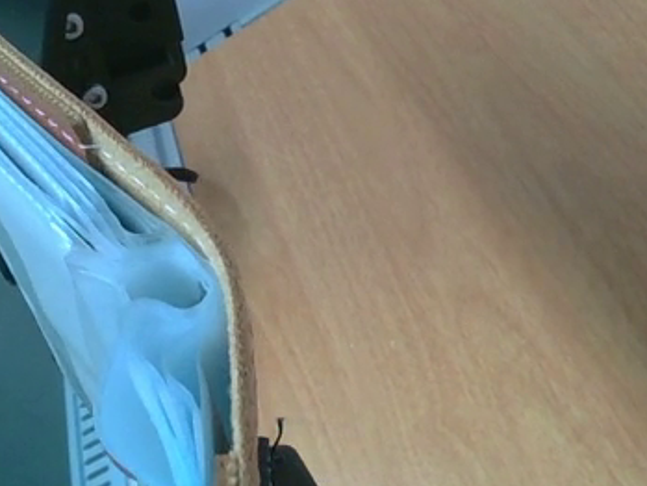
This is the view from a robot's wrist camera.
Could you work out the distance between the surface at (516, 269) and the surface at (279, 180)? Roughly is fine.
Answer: 191 mm
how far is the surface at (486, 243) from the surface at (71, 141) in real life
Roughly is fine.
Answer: 372 mm
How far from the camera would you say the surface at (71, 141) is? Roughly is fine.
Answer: 92 mm
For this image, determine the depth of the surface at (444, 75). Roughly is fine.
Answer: 528 mm
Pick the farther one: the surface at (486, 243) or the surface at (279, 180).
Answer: The surface at (279, 180)
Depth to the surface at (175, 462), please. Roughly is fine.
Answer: 80 mm
